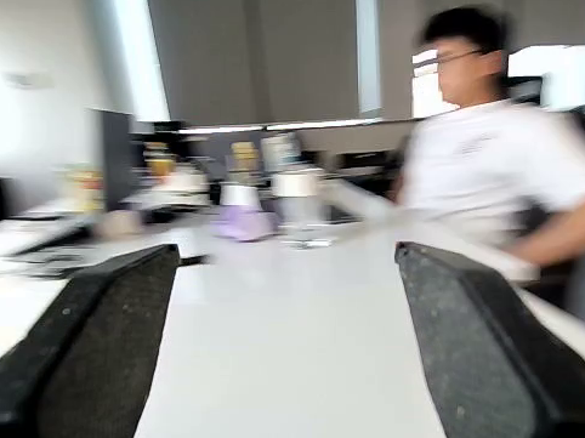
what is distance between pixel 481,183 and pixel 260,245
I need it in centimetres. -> 55.0 cm
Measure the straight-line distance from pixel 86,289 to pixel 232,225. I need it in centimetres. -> 72.9 cm
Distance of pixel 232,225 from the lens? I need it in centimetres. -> 79.0 cm
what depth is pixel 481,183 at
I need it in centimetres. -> 88.1 cm
